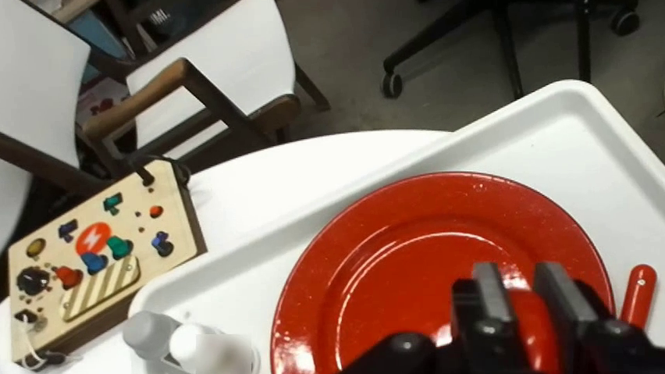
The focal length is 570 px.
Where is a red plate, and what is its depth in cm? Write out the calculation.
Position in the image: (443, 221)
Edge pixels: (276, 316), (576, 223)
Size in pixels = √((576 - 276)² + (316 - 223)²) = 314 px
Actual size ≈ 25.2 cm
Depth = focal length · actual size / size in pixels = 570 · 25.2 / 314 = 45.7 cm
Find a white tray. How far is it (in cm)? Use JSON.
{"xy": [554, 143], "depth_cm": 51.4}
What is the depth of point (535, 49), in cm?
171.8
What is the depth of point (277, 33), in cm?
130.2
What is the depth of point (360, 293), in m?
0.48
